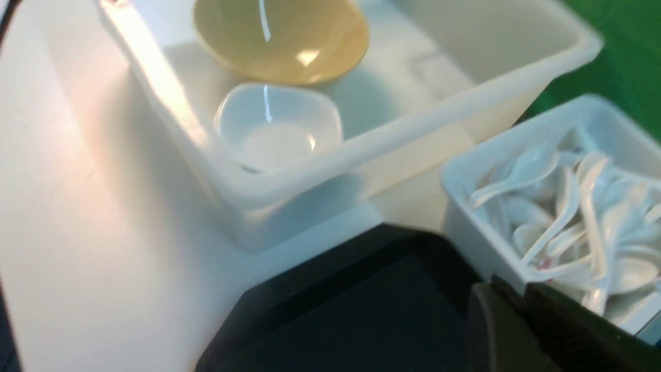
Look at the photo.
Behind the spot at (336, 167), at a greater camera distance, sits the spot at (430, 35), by 15 inches.
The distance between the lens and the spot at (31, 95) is 23 inches.
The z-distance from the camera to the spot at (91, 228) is 19 inches.
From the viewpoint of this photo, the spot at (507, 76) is 20 inches away.
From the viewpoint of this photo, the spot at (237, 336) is 17 inches away.
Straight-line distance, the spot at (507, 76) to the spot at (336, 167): 9 inches.
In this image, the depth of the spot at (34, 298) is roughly 17 inches.
